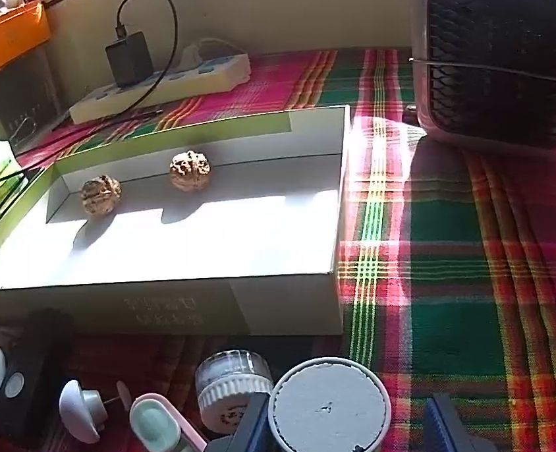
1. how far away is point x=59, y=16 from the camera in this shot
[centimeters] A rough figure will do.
55 centimeters
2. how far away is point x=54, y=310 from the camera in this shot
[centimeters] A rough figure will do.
17 centimeters
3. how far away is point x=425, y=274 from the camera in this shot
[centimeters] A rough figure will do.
17 centimeters
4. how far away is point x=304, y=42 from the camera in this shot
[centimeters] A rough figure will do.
53 centimeters
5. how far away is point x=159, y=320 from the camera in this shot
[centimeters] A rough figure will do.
17 centimeters
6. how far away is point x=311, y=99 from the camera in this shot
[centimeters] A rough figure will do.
37 centimeters
